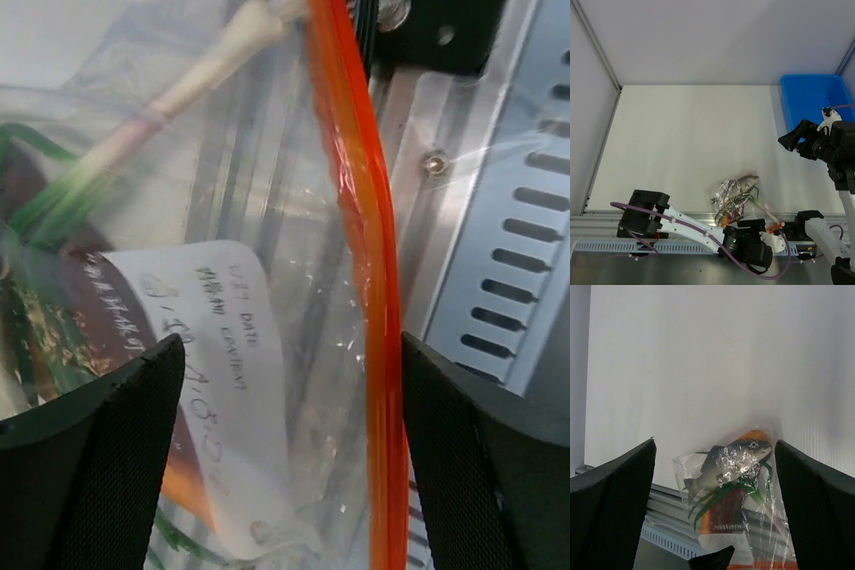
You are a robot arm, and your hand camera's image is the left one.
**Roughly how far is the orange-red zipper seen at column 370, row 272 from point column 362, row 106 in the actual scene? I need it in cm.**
4.5 cm

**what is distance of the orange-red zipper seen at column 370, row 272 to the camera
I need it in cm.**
12.6 cm

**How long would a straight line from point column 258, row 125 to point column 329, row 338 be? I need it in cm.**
9.3 cm

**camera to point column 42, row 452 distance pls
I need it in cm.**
6.7 cm

